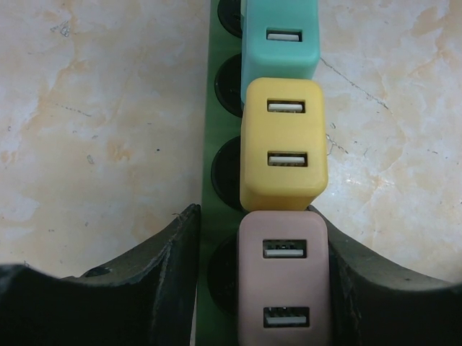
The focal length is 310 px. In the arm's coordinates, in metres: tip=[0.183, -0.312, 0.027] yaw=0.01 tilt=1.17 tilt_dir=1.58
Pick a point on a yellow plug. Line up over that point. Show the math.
Yellow plug: pixel (284, 158)
Going straight down, the gripper lands at: (252, 213)
Gap right in the image ≈ 0.009 m
Gap up in the image ≈ 0.007 m
Image right, in the arm's axes = (cos(yaw), sin(yaw)) = (cos(0.01), sin(0.01)) = (1.000, 0.010)
Image up, in the arm's axes = (-sin(yaw), cos(yaw)) = (-0.010, 1.000)
Move = gap right × image right + gap up × image up = 0.009 × (1.000, 0.010) + 0.007 × (-0.010, 1.000) = (0.009, 0.007) m
Goal = tip + move = (0.183, -0.312) + (0.009, 0.007) = (0.192, -0.305) m
Length of the move = √(0.009² + 0.007²) = 0.011 m
Lined up to begin with (within 0.02 m)? 0.011 < 0.02, so yes
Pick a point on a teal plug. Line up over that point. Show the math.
Teal plug: pixel (281, 21)
Going straight down, the gripper lands at: (252, 213)
Gap right in the image ≈ 0.010 m
Gap up in the image ≈ 0.054 m
Image right, in the arm's axes = (cos(yaw), sin(yaw)) = (cos(0.01), sin(0.01)) = (1.000, 0.010)
Image up, in the arm's axes = (-sin(yaw), cos(yaw)) = (-0.010, 1.000)
Move = gap right × image right + gap up × image up = 0.010 × (1.000, 0.010) + 0.054 × (-0.010, 1.000) = (0.009, 0.054) m
Goal = tip + move = (0.183, -0.312) + (0.009, 0.054) = (0.192, -0.258) m
Length of the move = √(0.009² + 0.054²) = 0.055 m
Lined up to begin with (within 0.02 m)? 0.055 ≥ 0.02, so no
